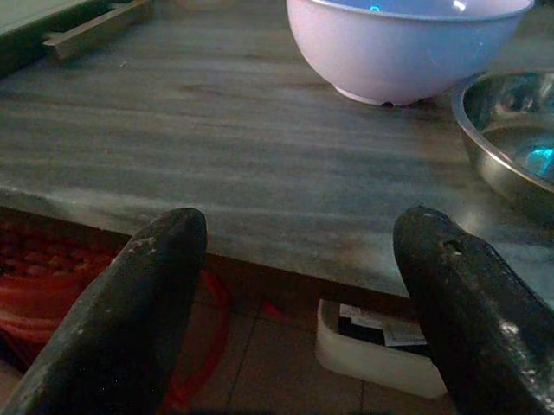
please estimate depth for the point at (91, 144) roughly 8.1 inches
please estimate depth for the point at (531, 203) roughly 5.7 inches
please estimate depth for the point at (286, 330) roughly 32.9 inches
please estimate depth for the point at (204, 194) roughly 6.9 inches
